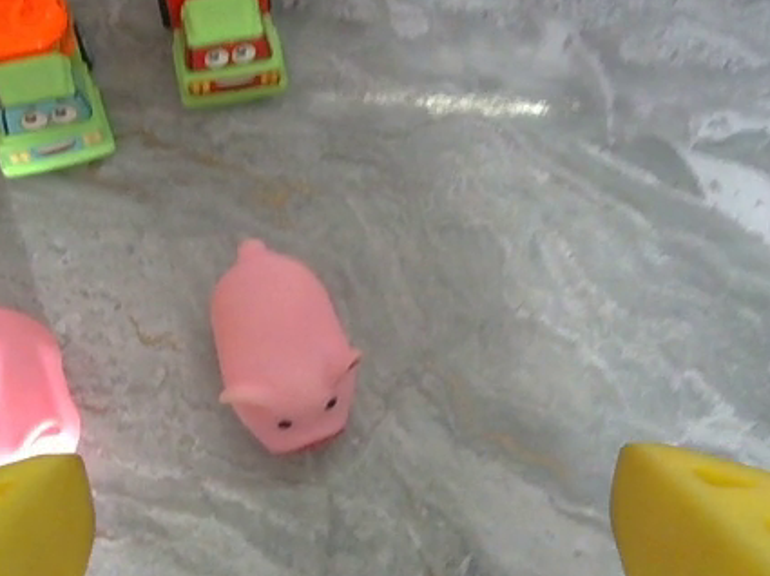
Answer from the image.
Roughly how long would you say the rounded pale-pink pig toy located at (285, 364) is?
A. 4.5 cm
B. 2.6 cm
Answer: A.
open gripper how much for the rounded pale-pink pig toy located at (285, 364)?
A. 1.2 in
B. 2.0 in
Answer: A.
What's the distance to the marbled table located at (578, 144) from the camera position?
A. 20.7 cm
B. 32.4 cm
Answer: A.
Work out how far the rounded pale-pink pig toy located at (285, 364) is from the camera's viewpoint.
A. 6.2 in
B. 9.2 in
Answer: A.
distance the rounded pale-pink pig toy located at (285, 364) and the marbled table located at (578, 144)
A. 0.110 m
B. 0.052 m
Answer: A.
